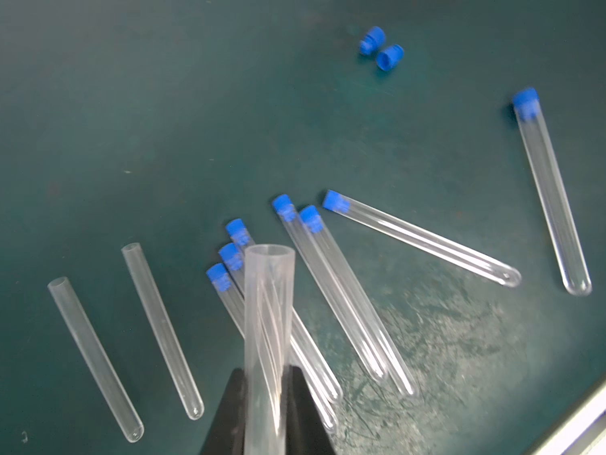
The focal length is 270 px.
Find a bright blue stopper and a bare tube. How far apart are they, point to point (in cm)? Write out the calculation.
Bright blue stopper: at (310, 216), depth ≈ 22.9 cm
Bare tube: at (60, 288), depth ≈ 24.9 cm
Difference in the image plane ≈ 23.5 cm
Depth difference = 24.9 - 22.9 = 2.0 cm
Distance = sqrt(difference in the image plane^2 + depth difference^2) = sqrt(23.5^2 + 2.0^2) = 23.6 cm
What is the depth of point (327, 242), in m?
0.229
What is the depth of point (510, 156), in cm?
22.8
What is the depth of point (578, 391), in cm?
19.5
